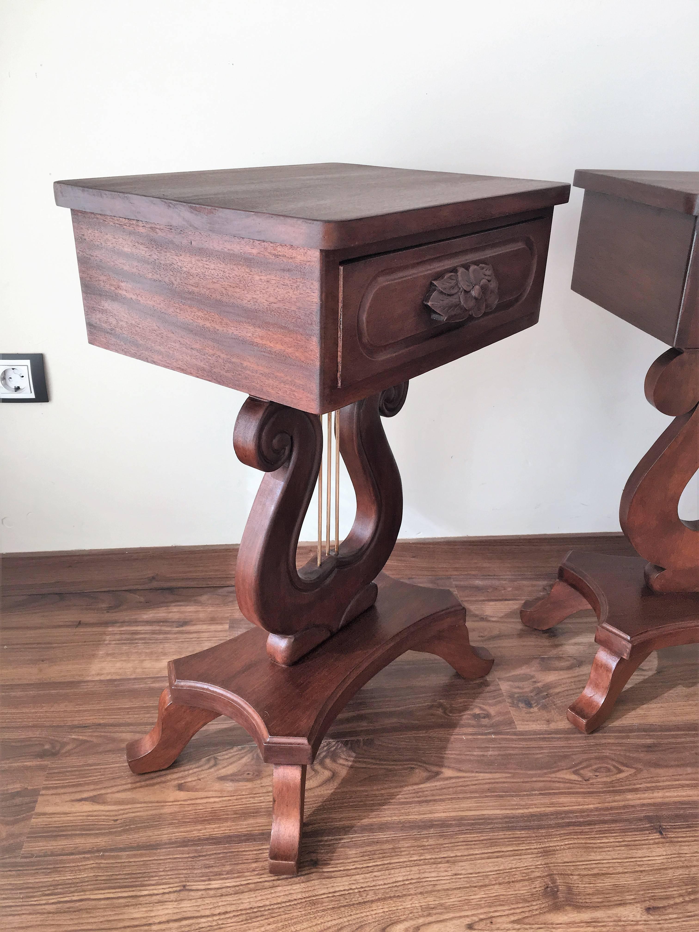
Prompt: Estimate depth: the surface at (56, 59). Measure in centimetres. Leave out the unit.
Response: 115.6

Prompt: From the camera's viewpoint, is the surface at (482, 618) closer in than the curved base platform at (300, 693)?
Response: No

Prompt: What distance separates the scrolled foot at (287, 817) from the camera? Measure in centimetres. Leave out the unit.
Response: 95.9

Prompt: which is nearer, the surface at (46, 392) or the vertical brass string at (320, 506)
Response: vertical brass string at (320, 506)

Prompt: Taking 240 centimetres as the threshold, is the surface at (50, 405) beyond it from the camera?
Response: No

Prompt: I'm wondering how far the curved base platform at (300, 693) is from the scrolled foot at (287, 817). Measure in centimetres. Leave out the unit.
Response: 10.8

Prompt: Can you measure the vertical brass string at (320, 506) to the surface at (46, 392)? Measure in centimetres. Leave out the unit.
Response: 44.4

